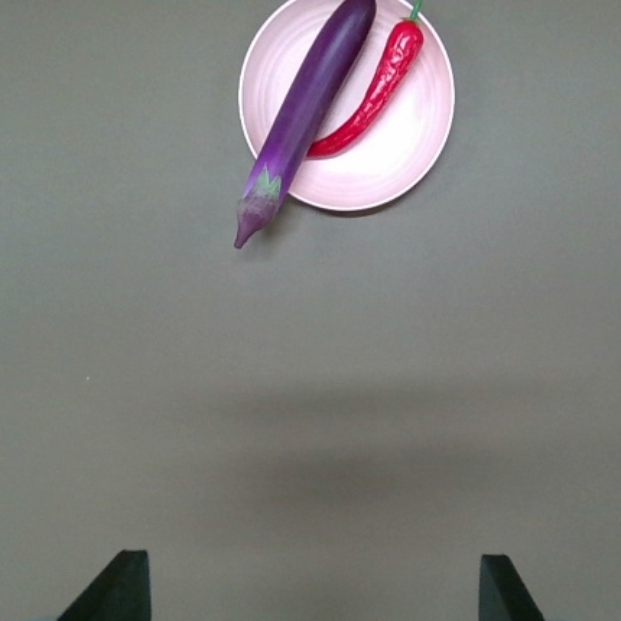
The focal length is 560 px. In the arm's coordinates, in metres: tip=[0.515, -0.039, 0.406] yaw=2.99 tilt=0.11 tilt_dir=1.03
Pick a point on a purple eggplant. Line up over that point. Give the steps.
Purple eggplant: pixel (329, 58)
Going straight down, the gripper lands at: (359, 336)
Gap right in the image ≈ -0.021 m
Gap up in the image ≈ 0.250 m
Image right, in the arm's axes = (cos(yaw), sin(yaw)) = (cos(2.99), sin(2.99)) = (-0.989, 0.151)
Image up, in the arm's axes = (-sin(yaw), cos(yaw)) = (-0.151, -0.989)
Move = gap right × image right + gap up × image up = -0.021 × (-0.989, 0.151) + 0.250 × (-0.151, -0.989) = (-0.017, -0.250) m
Goal = tip + move = (0.515, -0.039) + (-0.017, -0.250) = (0.498, -0.289) m
Length of the move = √((-0.017)² + (-0.250)²) = 0.251 m
Lined up before the move (within 0.02 m)? 0.251 ≥ 0.02, so no
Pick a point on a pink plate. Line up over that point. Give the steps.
Pink plate: pixel (394, 155)
Going straight down, the gripper lands at: (359, 336)
Gap right in the image ≈ 0.036 m
Gap up in the image ≈ 0.174 m
Image right, in the arm's axes = (cos(yaw), sin(yaw)) = (cos(2.99), sin(2.99)) = (-0.989, 0.151)
Image up, in the arm's axes = (-sin(yaw), cos(yaw)) = (-0.151, -0.989)
Move = gap right × image right + gap up × image up = 0.036 × (-0.989, 0.151) + 0.174 × (-0.151, -0.989) = (-0.062, -0.167) m
Goal = tip + move = (0.515, -0.039) + (-0.062, -0.167) = (0.453, -0.206) m
Length of the move = √((-0.062)² + (-0.167)²) = 0.178 m
Lined up before the move (within 0.02 m)? 0.178 ≥ 0.02, so no
